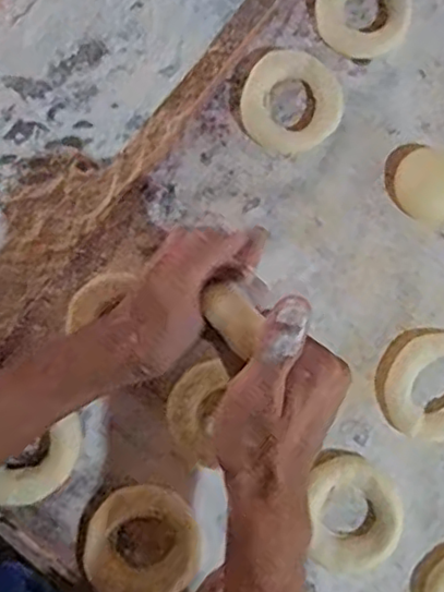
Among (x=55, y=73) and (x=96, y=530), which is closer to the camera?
(x=96, y=530)

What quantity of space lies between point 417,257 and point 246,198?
0.14 m

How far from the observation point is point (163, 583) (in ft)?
1.52

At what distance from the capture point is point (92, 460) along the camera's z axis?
0.48 meters

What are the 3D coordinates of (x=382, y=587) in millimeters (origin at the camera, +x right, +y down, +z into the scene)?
(111, 199, 483)

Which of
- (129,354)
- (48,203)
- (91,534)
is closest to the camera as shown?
(129,354)

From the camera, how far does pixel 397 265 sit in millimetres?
504

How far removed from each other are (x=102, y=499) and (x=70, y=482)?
25 millimetres

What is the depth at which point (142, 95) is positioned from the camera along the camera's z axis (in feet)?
1.76

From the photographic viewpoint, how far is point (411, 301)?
50.3cm

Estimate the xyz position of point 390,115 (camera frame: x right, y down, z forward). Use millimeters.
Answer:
(132, -142, 515)

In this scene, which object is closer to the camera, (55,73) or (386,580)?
(386,580)

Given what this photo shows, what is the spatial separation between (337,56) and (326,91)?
35 millimetres

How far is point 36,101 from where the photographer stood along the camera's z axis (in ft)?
1.74

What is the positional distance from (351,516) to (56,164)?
0.34m

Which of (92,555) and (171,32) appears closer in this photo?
(92,555)

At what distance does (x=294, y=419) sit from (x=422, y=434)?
0.530ft

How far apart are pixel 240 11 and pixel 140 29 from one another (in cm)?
8.6

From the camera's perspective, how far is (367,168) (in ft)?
1.66

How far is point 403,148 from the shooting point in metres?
0.51

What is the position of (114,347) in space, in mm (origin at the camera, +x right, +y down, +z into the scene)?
(-59, 27, 381)

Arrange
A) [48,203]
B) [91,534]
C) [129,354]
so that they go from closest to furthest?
[129,354] → [91,534] → [48,203]

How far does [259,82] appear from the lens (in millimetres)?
501
